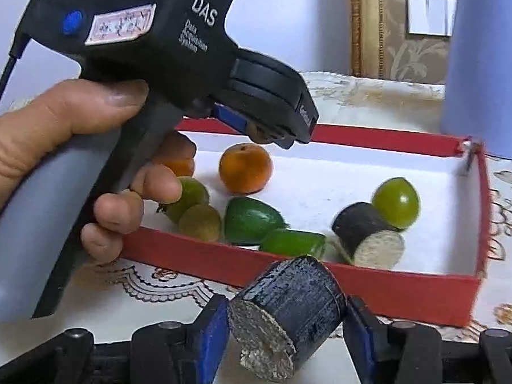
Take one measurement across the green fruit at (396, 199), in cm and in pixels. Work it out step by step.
Real size ~ 3.3 cm
Edges: (383, 183), (414, 222)
Size in the image = sqrt((414 - 383)**2 + (222 - 183)**2) = 50 px
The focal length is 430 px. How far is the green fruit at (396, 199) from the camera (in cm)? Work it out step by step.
Depth = focal length * real size / size in the image = 430 * 3.3 / 50 = 28.4 cm
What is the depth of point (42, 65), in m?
1.076
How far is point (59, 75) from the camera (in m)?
1.085
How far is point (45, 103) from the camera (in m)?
0.130
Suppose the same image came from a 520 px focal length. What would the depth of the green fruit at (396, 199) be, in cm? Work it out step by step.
Depth = focal length * real size / size in the image = 520 * 3.3 / 50 = 34.3 cm
